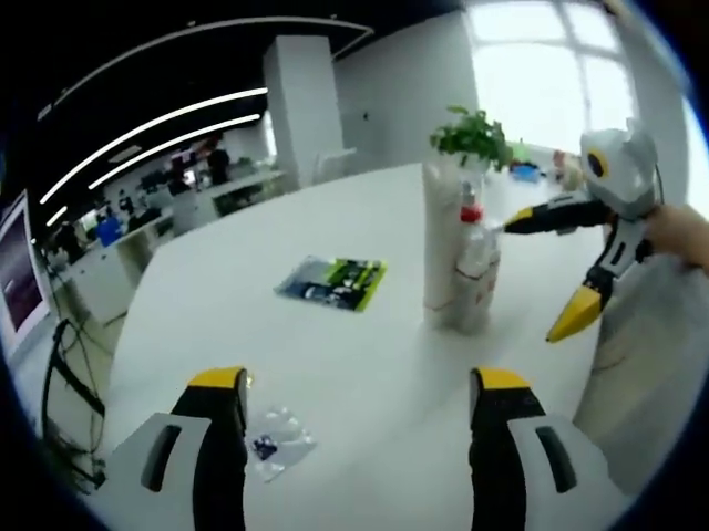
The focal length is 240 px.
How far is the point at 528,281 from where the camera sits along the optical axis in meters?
0.302

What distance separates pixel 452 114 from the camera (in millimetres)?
2069

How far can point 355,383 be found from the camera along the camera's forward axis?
8.49 inches

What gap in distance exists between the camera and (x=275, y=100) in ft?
7.528

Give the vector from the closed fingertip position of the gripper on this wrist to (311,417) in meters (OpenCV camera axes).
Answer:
(-0.042, 0.093, 0.060)

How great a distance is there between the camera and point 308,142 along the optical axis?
8.416 feet

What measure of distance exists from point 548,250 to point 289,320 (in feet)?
1.630

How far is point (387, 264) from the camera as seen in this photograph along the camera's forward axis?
0.399m

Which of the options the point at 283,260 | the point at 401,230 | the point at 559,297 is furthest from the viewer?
the point at 401,230

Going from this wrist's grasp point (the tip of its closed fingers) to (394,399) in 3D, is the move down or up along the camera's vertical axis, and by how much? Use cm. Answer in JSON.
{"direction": "down", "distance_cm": 7.6}

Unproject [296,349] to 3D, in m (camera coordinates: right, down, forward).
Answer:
(-0.076, 0.101, 0.262)

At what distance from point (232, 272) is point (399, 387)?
1.346 feet

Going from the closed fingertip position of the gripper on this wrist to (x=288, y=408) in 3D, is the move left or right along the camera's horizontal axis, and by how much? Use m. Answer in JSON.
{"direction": "left", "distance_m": 0.068}

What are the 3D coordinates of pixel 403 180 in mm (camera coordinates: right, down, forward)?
(197, -376, 997)

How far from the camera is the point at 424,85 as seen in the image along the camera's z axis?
6.884ft

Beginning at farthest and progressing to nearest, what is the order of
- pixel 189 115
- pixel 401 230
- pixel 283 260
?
pixel 189 115
pixel 401 230
pixel 283 260

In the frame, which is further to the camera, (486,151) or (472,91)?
(472,91)

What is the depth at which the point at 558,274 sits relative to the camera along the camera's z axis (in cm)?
29.8

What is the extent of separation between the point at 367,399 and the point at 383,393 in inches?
0.68

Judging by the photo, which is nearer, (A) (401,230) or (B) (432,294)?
(B) (432,294)

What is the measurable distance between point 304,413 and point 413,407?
104 millimetres

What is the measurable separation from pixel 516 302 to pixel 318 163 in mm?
1144

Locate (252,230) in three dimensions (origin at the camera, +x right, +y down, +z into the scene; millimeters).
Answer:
(-336, -107, 677)

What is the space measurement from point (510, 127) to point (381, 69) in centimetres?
188.3

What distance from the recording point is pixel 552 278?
0.970 feet

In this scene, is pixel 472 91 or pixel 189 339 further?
pixel 472 91

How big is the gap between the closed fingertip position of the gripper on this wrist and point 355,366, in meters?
0.124
